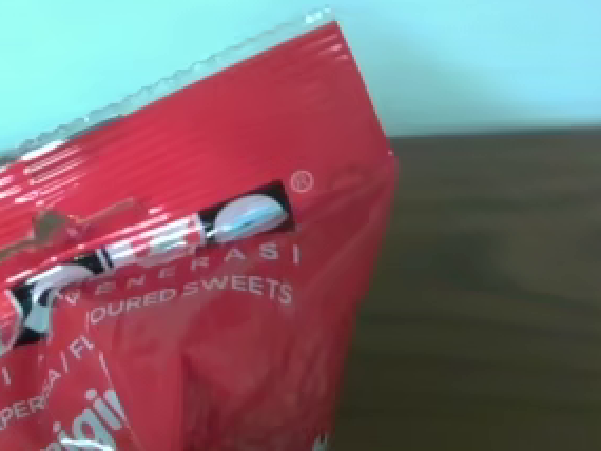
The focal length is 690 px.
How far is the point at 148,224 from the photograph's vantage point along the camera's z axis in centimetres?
10.7

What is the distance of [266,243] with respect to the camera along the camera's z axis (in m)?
0.11

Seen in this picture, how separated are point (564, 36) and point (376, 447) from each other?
237mm

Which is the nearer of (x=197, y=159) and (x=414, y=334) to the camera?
(x=197, y=159)

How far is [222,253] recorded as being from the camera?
10.9 cm

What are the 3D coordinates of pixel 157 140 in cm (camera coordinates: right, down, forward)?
(-2.3, -1.4, 10.7)

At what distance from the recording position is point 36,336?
0.346 ft

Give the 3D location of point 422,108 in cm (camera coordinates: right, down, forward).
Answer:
(6.8, -6.8, 42.7)

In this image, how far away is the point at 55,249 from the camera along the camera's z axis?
10.5cm

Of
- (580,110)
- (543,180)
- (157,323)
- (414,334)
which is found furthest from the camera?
(580,110)

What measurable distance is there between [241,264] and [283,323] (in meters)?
0.01

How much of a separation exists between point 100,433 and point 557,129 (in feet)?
1.20

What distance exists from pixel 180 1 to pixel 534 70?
0.648 feet

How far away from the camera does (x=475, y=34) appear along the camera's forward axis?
0.39 metres

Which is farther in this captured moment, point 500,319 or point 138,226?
point 500,319

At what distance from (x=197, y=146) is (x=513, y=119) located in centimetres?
35.7

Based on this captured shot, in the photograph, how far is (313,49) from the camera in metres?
0.11

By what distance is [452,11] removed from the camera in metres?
0.38

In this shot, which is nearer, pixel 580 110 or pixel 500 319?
pixel 500 319

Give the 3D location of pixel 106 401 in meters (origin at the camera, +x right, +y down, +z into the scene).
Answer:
(-0.029, 0.026, 0.097)

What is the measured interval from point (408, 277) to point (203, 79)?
263mm

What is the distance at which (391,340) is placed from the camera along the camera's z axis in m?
0.34

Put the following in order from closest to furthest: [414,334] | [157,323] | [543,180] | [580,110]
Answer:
[157,323] → [414,334] → [543,180] → [580,110]
